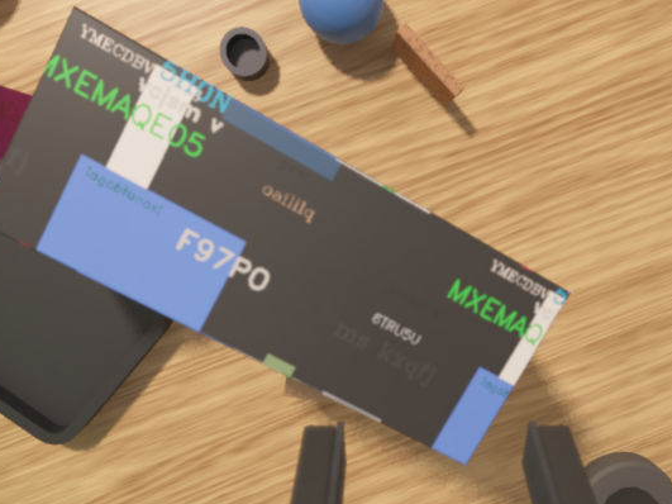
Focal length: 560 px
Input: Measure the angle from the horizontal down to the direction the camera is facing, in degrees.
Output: 84
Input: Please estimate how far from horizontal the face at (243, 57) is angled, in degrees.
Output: 0
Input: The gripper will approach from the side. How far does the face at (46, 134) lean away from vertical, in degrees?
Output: 90
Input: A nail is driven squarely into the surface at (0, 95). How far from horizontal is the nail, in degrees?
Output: 0
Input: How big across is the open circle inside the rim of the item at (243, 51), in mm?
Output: 23
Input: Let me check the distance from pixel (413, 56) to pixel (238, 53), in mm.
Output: 123
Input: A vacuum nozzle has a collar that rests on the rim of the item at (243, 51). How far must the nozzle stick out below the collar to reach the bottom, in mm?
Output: 14
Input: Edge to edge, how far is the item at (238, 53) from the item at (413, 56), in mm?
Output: 87
